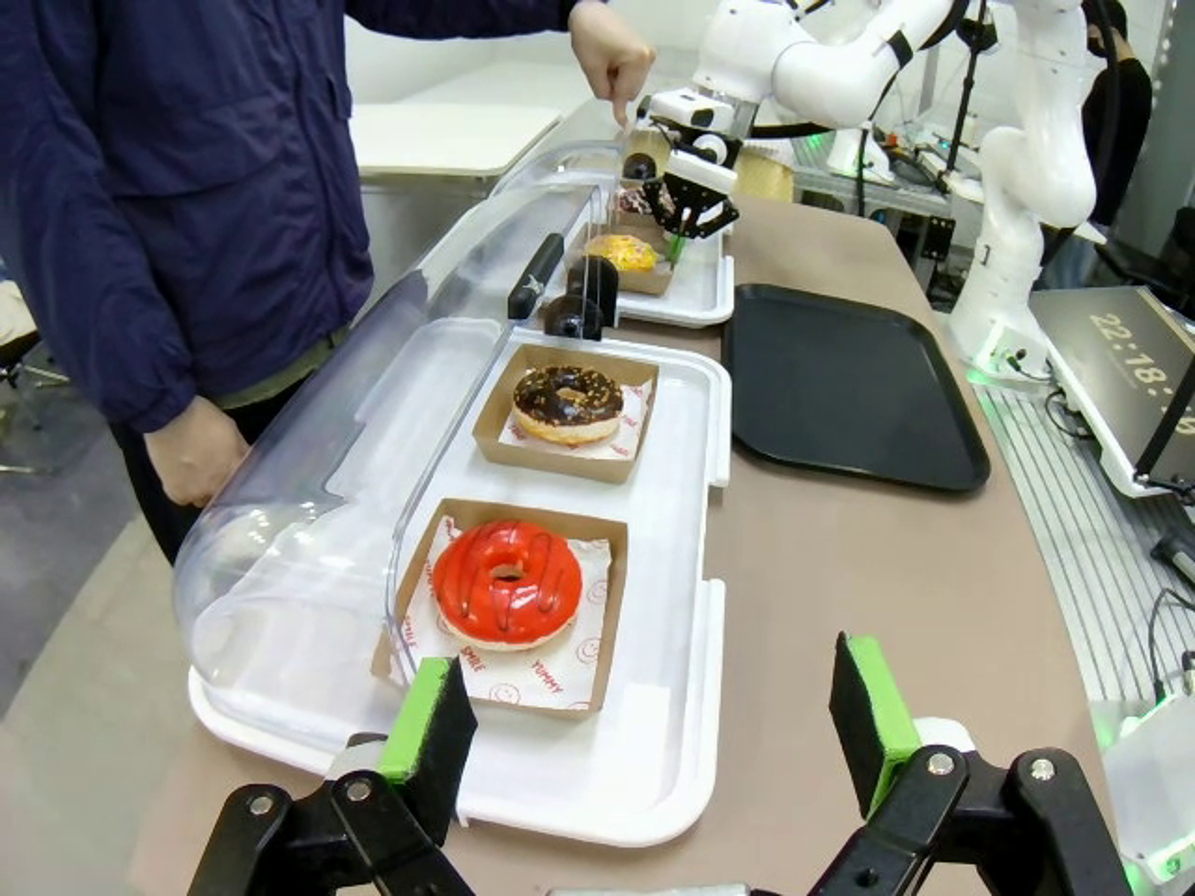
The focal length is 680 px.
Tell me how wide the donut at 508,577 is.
Just about 92mm.
